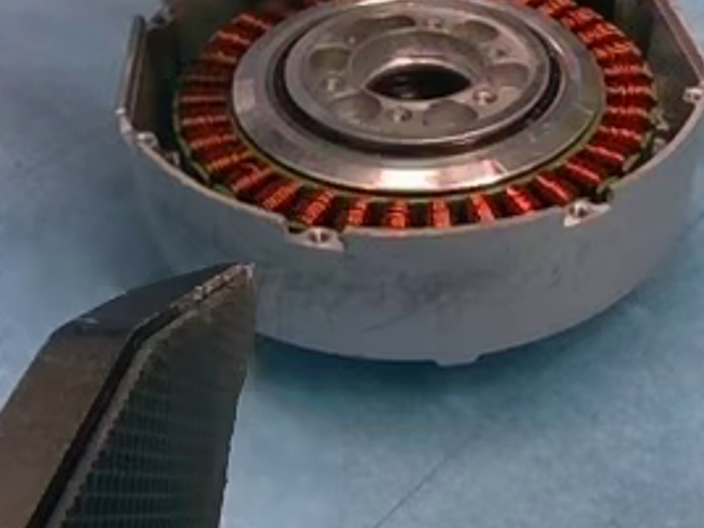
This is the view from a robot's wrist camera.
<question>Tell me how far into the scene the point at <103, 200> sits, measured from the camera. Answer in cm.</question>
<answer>20.4 centimetres</answer>
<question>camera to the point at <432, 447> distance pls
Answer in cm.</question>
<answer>15.7 centimetres</answer>
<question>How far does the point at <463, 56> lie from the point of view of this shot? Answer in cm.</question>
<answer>17.6 centimetres</answer>
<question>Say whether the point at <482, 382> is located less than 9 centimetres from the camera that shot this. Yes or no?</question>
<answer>No</answer>
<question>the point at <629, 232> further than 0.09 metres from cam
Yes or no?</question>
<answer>Yes</answer>
